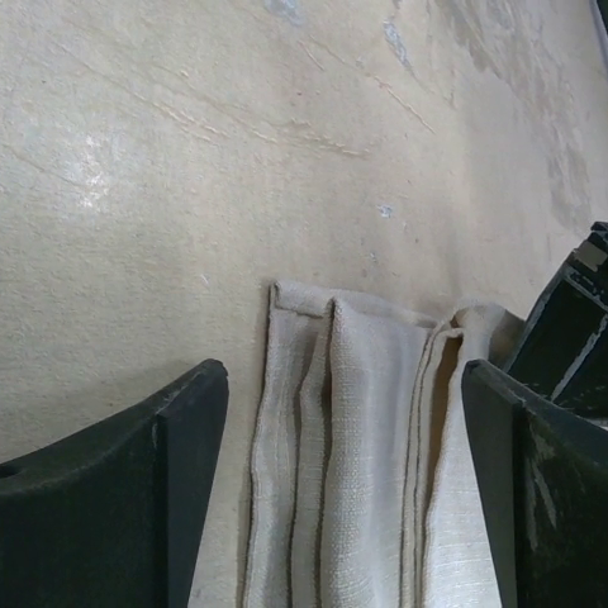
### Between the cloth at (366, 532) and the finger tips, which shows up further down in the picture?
the cloth at (366, 532)

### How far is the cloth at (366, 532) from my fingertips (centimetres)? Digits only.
5.5

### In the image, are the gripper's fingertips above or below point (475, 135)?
below

